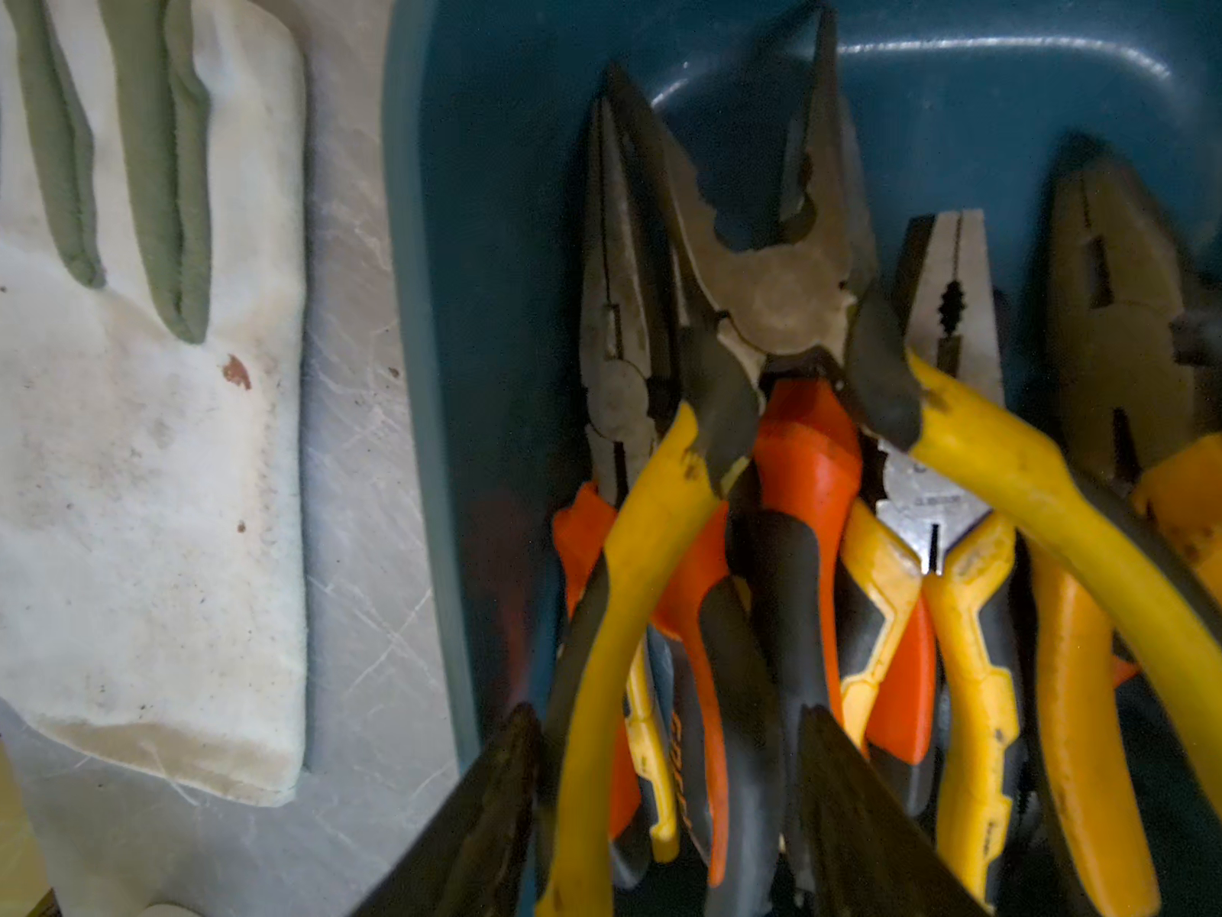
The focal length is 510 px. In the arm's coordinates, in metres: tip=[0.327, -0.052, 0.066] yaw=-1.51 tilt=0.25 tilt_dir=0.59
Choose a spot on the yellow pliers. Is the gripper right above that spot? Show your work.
Yellow pliers: at (786, 307)
Where the gripper would land: (687, 570)
Offset right in the image ≈ 0.020 m
Offset up in the image ≈ 0.072 m
Image right, in the arm's axes = (cos(yaw), sin(yaw)) = (cos(-1.51), sin(-1.51)) = (0.061, -0.998)
Image up, in the arm's axes = (-sin(yaw), cos(yaw)) = (0.998, 0.061)
Move = offset right × image right + offset up × image up = 0.020 × (0.061, -0.998) + 0.072 × (0.998, 0.061) = (0.073, -0.016) m
Target = tip + move = (0.327, -0.052) + (0.073, -0.016) = (0.400, -0.068) m
Distance to move = √(0.073² + (-0.016)²) = 0.075 m
Lined up (within 0.02 m)? 0.075 ≥ 0.02, so no
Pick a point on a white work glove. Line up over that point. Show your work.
White work glove: at (118, 437)
Where the gripper would land: (687, 570)
Offset right in the image ≈ -0.173 m
Offset up in the image ≈ 0.036 m
Image right, in the arm's axes = (cos(yaw), sin(yaw)) = (cos(-1.51), sin(-1.51)) = (0.061, -0.998)
Image up, in the arm's axes = (-sin(yaw), cos(yaw)) = (0.998, 0.061)
Move = offset right × image right + offset up × image up = -0.173 × (0.061, -0.998) + 0.036 × (0.998, 0.061) = (0.025, 0.175) m
Target = tip + move = (0.327, -0.052) + (0.025, 0.175) = (0.352, 0.123) m
Distance to move = √(0.025² + 0.175²) = 0.177 m
Lined up already (within 0.02 m)? 0.177 ≥ 0.02, so no
